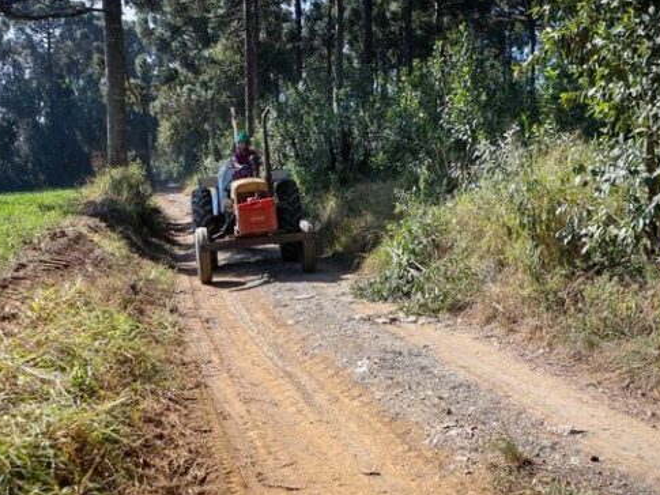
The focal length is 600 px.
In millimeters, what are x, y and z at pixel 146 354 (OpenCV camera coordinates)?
(-1526, 888, 4895)

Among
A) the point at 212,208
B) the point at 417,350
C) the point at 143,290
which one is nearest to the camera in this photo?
the point at 417,350

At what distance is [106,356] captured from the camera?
4318 millimetres

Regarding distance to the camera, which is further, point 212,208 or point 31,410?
point 212,208

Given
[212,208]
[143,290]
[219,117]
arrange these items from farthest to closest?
1. [219,117]
2. [212,208]
3. [143,290]

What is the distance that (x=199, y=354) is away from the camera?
5.84 metres

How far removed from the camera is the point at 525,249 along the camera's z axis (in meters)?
6.48

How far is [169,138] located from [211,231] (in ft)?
88.5

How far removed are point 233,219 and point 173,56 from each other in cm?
2885

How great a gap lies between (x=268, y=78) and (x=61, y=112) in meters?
31.4

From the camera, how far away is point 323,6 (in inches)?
1262

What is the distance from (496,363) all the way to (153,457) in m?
3.07

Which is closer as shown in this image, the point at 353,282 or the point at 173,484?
the point at 173,484

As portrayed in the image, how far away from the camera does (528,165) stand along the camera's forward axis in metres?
7.85

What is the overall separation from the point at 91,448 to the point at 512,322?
14.2 ft

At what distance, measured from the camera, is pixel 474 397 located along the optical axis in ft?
14.6

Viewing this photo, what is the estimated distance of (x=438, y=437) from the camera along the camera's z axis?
391 cm

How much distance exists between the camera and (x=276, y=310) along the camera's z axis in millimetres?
7411

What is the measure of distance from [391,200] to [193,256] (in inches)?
179

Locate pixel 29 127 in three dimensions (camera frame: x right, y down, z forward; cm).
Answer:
(-2761, -1102, 5429)

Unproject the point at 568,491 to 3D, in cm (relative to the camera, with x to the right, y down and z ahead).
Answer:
(125, 128, 317)

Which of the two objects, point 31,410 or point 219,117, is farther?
point 219,117

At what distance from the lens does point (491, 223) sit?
7277 mm
